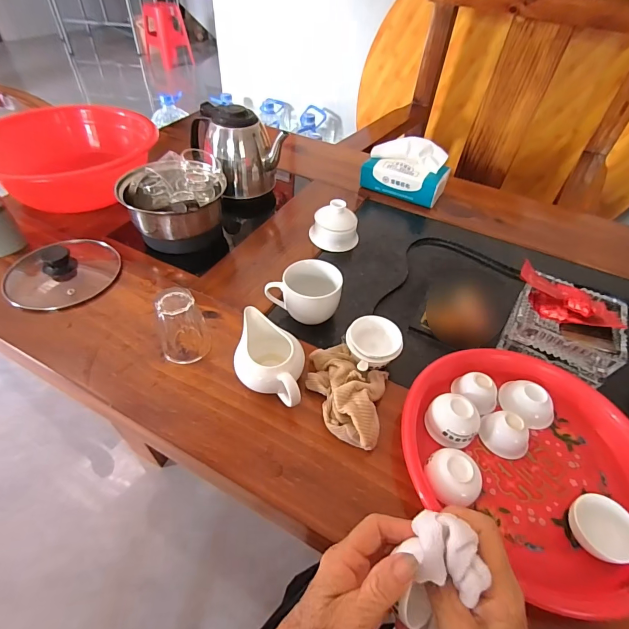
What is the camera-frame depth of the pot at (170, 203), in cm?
60.5
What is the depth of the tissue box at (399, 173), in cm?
74.3
